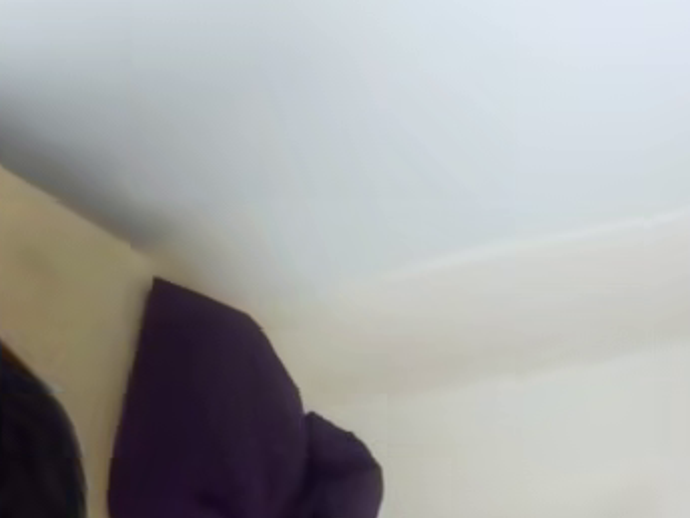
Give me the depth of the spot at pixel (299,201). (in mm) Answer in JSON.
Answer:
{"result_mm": 639}
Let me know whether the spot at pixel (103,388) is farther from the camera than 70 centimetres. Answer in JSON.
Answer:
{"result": false}
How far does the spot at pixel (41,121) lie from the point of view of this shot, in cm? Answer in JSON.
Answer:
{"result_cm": 43.5}
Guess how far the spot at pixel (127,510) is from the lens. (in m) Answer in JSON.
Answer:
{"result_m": 0.310}
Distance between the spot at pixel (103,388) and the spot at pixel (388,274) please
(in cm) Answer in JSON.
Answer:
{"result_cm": 55.9}
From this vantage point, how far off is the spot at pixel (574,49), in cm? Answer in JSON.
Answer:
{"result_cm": 48.3}
